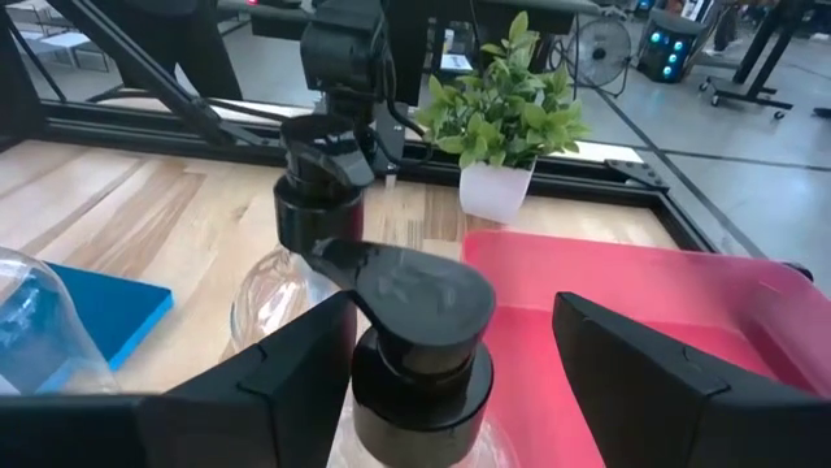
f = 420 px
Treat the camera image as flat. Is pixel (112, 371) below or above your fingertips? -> Below.
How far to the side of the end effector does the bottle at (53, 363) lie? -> Left: 6.3 inches.
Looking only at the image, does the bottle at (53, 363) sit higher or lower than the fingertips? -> Lower.
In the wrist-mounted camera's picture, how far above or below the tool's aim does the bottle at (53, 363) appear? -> Down: 2.1 inches.
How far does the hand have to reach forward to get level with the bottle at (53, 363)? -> 1.8 inches.
